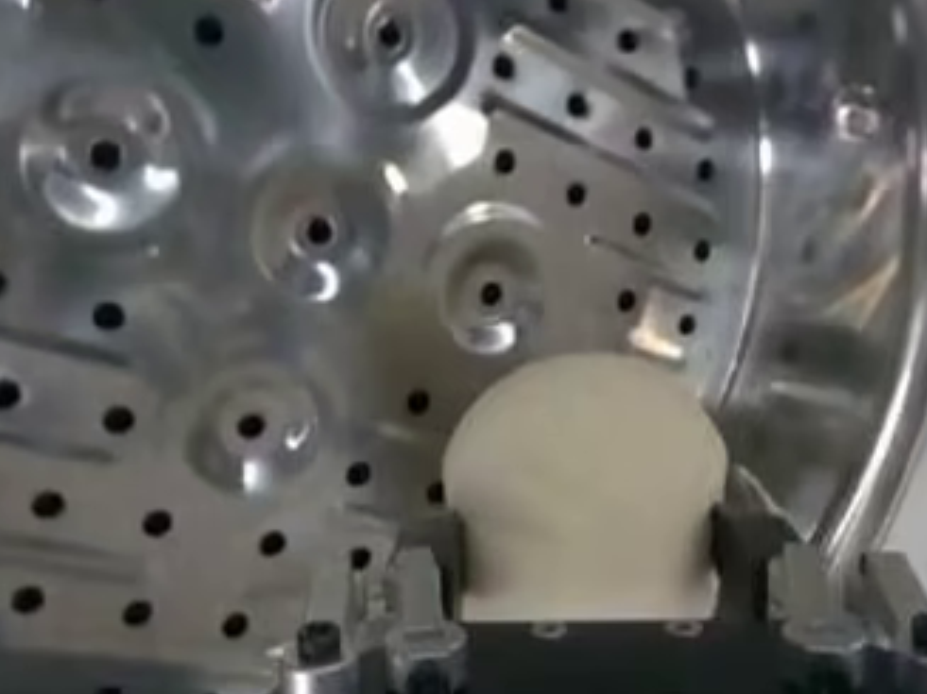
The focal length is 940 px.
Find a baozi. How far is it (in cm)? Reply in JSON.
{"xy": [582, 480], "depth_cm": 22.9}
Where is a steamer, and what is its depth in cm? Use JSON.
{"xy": [202, 208], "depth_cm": 21.8}
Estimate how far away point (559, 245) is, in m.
0.263
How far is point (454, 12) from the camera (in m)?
0.240
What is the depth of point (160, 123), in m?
0.211
